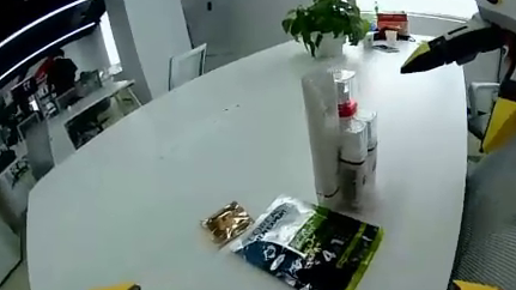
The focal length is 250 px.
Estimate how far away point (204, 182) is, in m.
0.43
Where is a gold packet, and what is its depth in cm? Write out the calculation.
Pixel: (225, 222)
Endpoints: (212, 235), (244, 209)
Span in pixels = √((244 − 212)² + (235 − 209)²) = 41 px
Actual span ≈ 5.9 cm
Depth = focal length × actual span ÷ span in pixels = 250 × 5.9 ÷ 41 = 36.0 cm
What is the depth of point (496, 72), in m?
1.63
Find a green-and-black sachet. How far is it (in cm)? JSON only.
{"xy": [308, 249], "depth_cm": 28.7}
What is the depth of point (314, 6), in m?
0.90
